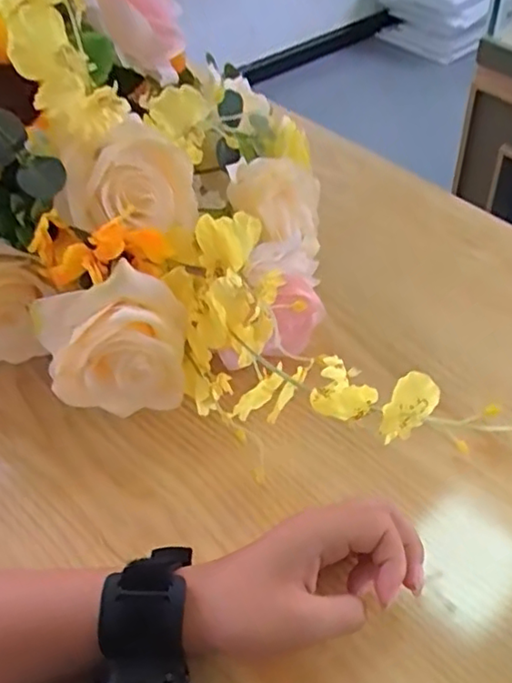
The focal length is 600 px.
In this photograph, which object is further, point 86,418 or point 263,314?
point 86,418

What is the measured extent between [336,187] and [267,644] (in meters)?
0.472

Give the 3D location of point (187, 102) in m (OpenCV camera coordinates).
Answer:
(-0.037, -0.139, 0.428)

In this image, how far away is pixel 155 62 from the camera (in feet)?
1.594

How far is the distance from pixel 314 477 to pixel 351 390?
105mm

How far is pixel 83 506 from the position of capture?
389 mm

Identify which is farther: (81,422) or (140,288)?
(81,422)

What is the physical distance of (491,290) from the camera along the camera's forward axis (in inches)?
19.19

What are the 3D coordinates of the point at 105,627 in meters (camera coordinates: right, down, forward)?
(-0.067, 0.129, 0.262)

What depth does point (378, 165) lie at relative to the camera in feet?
2.092

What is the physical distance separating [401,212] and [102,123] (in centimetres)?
27.6

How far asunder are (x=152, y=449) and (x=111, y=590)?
147 mm

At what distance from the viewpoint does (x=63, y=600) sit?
274mm

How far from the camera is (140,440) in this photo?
410 mm

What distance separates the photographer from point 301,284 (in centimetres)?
42.4

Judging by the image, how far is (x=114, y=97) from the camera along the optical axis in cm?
40.8

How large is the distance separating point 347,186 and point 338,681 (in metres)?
0.468

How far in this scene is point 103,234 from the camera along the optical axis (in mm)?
375

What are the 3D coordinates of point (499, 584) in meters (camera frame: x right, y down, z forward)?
(0.136, 0.135, 0.301)
